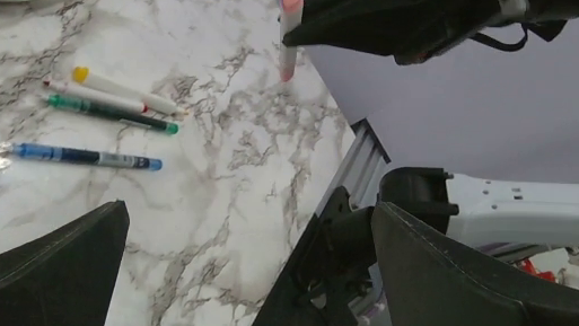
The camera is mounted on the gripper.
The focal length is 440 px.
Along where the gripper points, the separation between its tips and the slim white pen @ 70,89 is 16.2 centimetres.
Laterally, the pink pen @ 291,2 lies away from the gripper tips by 2.0 centimetres right.
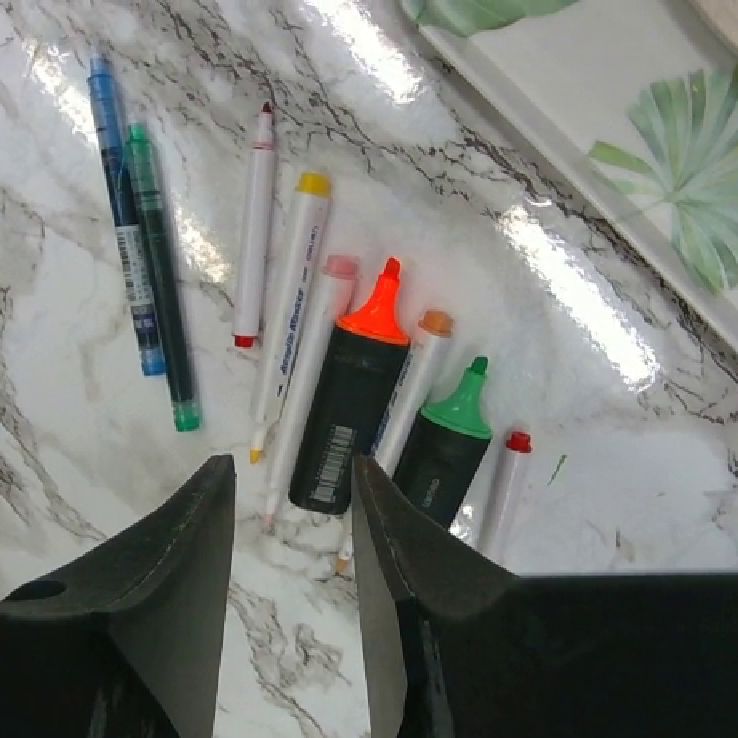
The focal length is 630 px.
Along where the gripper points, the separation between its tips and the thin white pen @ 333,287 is 8.9 centimetres.
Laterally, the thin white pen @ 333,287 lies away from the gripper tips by 1.2 centimetres right.
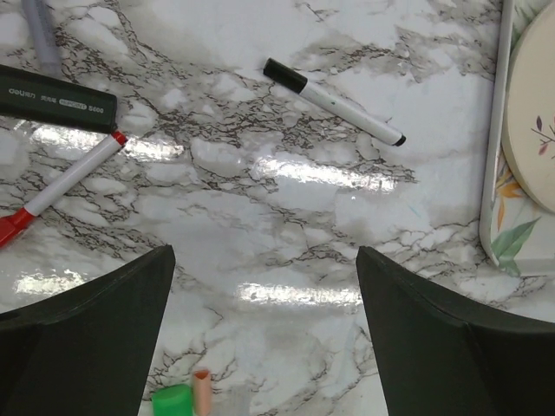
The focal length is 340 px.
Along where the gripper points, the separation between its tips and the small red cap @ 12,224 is 4.0 centimetres.
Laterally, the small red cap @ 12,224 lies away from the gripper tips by 15.1 centimetres left.
